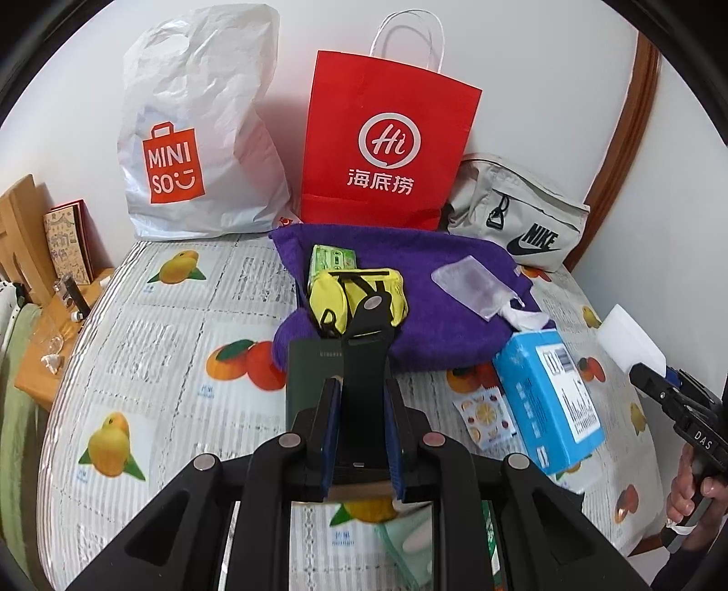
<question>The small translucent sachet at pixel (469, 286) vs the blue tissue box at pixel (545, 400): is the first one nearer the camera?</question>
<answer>Nope</answer>
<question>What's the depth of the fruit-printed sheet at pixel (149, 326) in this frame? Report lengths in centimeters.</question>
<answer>About 24.8 cm</answer>
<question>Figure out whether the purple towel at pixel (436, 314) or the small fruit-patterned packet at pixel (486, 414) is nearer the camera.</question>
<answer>The small fruit-patterned packet</answer>
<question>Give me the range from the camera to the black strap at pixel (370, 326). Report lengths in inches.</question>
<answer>About 5.1 in</answer>
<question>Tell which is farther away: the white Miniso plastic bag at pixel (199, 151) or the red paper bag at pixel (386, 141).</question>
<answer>The red paper bag</answer>
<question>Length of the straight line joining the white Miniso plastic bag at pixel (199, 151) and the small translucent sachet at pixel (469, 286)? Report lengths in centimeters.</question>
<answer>About 38.7 cm</answer>
